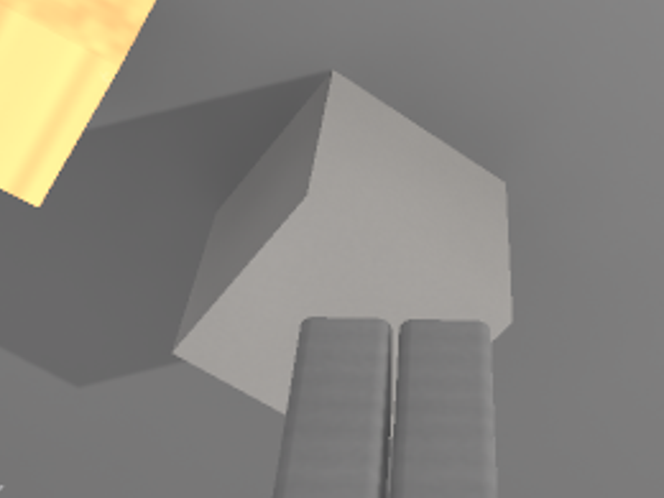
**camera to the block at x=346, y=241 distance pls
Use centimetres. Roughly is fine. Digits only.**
14

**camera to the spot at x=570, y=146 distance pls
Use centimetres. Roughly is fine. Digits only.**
17

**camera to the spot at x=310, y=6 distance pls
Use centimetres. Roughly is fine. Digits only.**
16

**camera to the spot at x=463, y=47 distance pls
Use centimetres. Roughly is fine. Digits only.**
16

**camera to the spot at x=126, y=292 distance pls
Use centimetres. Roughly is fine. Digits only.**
19

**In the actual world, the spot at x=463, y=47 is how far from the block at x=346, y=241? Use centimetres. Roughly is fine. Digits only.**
4

